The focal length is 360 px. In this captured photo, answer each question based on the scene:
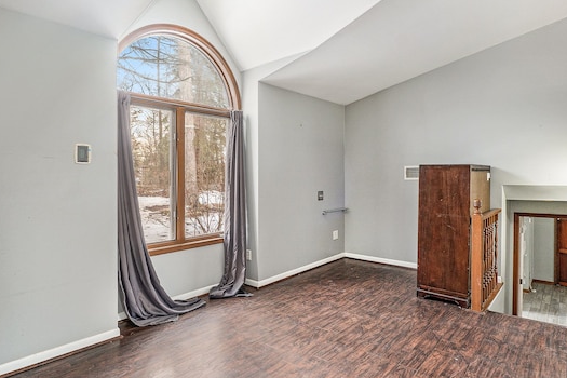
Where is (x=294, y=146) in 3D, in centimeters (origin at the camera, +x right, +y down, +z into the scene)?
(16, -60, 496)

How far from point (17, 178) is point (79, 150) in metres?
0.46

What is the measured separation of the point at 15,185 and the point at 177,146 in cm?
157

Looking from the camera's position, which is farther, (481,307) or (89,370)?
(481,307)

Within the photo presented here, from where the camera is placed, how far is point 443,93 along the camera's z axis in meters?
4.99

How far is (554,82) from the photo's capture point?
13.8 feet

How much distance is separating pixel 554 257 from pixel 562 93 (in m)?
5.52

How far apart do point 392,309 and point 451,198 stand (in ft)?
4.52

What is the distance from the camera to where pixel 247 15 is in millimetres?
3745

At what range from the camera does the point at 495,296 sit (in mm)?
4480

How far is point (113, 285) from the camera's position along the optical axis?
3141mm

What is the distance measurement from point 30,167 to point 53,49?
0.92 metres

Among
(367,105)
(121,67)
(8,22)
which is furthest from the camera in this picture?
(367,105)

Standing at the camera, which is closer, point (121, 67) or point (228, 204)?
point (121, 67)

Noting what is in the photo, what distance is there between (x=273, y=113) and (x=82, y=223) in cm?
258

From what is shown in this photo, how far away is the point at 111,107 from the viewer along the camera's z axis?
308 centimetres

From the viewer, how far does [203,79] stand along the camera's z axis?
4.16 meters

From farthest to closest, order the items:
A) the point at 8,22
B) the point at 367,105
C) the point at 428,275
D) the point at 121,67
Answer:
the point at 367,105
the point at 428,275
the point at 121,67
the point at 8,22

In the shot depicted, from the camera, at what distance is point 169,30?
369 cm

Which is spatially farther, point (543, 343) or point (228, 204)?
point (228, 204)

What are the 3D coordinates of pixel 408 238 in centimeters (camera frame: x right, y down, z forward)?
(191, 74, 535)

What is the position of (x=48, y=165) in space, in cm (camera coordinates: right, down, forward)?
(-179, -18, 276)

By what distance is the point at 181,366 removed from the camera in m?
2.69
